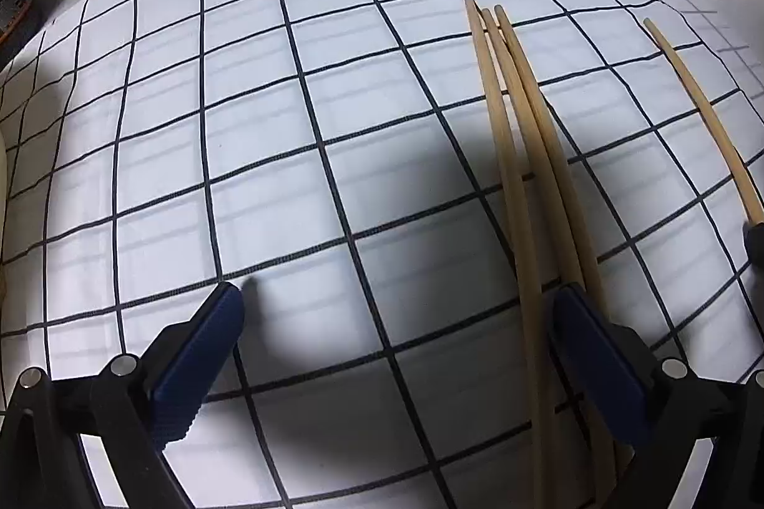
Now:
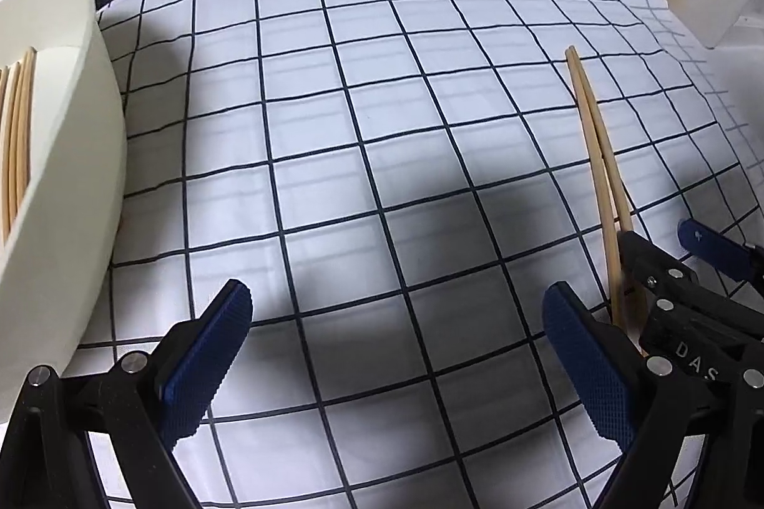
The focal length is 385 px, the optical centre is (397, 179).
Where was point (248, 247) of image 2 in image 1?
[92, 325]
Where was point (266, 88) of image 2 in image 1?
[125, 123]
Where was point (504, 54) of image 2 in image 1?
[424, 28]
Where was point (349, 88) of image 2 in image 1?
[208, 108]
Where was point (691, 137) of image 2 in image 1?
[712, 111]
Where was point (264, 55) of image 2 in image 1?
[132, 82]
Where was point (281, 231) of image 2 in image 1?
[119, 306]
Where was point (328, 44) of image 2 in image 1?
[202, 53]
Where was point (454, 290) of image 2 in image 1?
[318, 395]
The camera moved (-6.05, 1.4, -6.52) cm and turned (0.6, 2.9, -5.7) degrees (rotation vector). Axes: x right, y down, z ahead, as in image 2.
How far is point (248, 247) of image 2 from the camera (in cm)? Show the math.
Match in image 1: (92, 325)
Lens distortion: too large to triangulate
Depth ≈ 16.4 cm
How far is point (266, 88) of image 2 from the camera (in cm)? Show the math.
Match in image 1: (125, 123)
Lens distortion: too large to triangulate
Depth ≈ 20.9 cm
